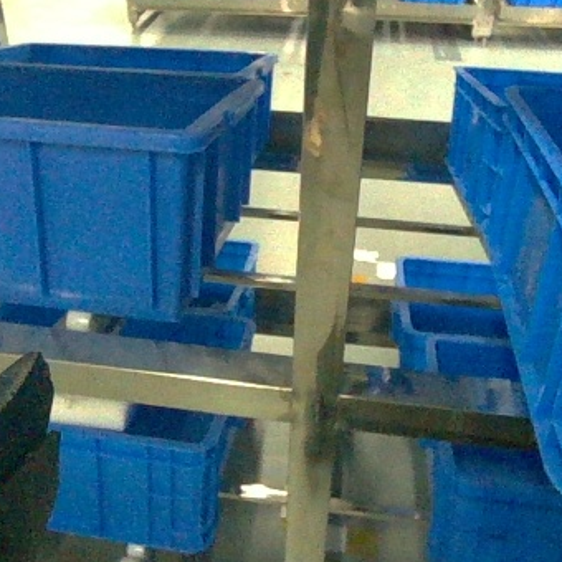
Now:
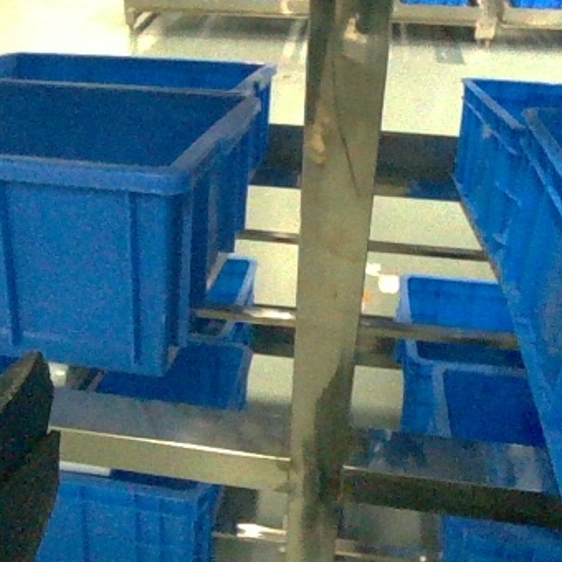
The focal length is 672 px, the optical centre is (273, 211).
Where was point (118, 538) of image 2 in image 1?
[131, 489]
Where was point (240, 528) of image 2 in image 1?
[244, 489]
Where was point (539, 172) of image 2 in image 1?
[518, 142]
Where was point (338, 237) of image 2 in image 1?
[334, 181]
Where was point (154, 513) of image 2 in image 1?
[165, 464]
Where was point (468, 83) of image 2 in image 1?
[459, 70]
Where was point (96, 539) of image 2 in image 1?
[111, 491]
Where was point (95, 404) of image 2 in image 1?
[116, 345]
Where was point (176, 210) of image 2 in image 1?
[190, 168]
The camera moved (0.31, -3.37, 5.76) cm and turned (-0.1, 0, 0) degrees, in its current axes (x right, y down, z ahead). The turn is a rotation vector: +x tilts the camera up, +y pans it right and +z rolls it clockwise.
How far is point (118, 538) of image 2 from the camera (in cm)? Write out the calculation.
Same point in image 1: (131, 489)
Lens distortion: small
Corrected for the turn = (131, 489) rotated by (0.1, 0, 0) degrees = (131, 488)
Shift in y = 488 − 538 = -50 px
Pixels from centre = 488 − 211 = 277 px
Depth = (focal length × move down − pixels from centre × move ahead) ÷ shift = (672 × (-3.37) − 277 × 5.76) ÷ (-50) = (-2264.64 − 1595.52) ÷ (-50) = -3860.16 ÷ (-50) = 77.2 cm
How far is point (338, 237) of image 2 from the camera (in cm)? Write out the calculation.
Same point in image 1: (334, 181)
Lens distortion: small
Corrected for the turn = (334, 181) rotated by (0.1, 0, 0) degrees = (334, 180)
Shift in y = 180 − 237 = -57 px
Pixels from centre = 180 − 211 = -31 px
Depth = (focal length × move down − pixels from centre × move ahead) ÷ shift = (672 × (-3.37) − (-31) × 5.76) ÷ (-57) = (-2264.64 − (-178.56)) ÷ (-57) = -2086.08 ÷ (-57) = 36.6 cm
